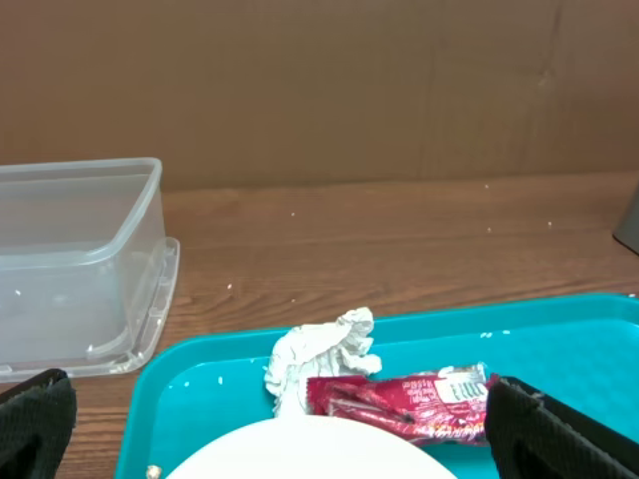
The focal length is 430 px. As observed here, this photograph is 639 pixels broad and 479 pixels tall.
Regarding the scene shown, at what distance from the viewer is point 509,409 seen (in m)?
0.091

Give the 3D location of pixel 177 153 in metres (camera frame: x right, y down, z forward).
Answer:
(-0.196, -0.118, 0.581)

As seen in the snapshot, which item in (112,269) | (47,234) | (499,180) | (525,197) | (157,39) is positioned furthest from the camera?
(499,180)

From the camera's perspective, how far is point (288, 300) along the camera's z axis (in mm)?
392

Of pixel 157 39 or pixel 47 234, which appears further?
pixel 157 39

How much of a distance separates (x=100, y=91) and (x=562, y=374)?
57.4 cm

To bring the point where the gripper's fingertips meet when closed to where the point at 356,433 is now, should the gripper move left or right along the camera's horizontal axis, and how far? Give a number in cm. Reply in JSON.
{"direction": "right", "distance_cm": 2.9}

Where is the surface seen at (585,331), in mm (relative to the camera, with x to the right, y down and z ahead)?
(209, 73, 358)

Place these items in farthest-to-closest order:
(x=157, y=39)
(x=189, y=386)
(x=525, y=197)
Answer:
(x=525, y=197) > (x=157, y=39) > (x=189, y=386)

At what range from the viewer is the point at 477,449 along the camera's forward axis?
26.6 cm

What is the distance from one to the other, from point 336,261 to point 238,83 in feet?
0.882

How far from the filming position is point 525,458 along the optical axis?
0.086 meters

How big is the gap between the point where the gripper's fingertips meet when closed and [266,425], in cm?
16.8

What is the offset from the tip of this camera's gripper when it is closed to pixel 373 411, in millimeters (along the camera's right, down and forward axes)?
(41, 68, 164)

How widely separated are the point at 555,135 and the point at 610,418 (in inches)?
17.40

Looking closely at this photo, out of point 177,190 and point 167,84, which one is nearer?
point 167,84

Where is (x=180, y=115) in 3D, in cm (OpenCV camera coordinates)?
(-18.4, -16.4, 55.6)

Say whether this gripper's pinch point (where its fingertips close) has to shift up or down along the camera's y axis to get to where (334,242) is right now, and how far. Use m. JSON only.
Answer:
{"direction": "up", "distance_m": 0.030}

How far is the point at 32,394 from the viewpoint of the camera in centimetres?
7.6

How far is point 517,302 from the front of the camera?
1.193 ft

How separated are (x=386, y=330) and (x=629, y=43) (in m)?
0.512

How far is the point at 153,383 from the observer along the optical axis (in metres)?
0.290

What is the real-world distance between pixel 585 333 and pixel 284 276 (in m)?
0.256

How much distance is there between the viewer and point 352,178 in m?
0.624

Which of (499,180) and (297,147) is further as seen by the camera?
(499,180)

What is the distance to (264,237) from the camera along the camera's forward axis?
491 mm

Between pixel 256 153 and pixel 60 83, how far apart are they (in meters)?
0.264
